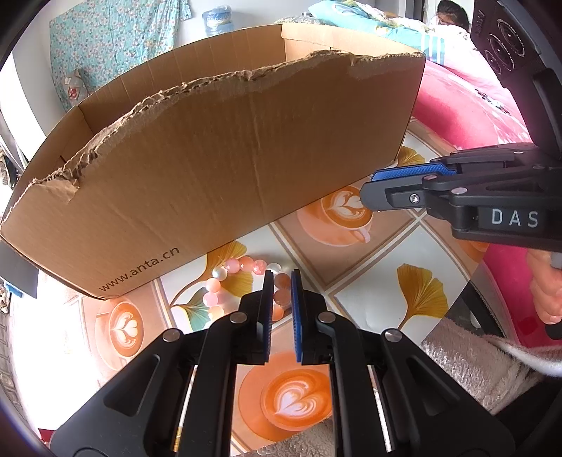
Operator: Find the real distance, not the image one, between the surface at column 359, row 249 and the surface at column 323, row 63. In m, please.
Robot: around 0.115 m
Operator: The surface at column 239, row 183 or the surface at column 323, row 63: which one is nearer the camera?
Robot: the surface at column 323, row 63
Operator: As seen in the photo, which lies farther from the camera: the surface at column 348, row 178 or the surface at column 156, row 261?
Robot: the surface at column 348, row 178
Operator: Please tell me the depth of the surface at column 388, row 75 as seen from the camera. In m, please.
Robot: around 0.095 m
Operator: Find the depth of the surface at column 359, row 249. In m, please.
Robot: around 0.141 m
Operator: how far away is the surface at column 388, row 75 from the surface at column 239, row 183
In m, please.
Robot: around 0.111 m
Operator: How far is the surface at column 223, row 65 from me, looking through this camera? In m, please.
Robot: around 0.219 m
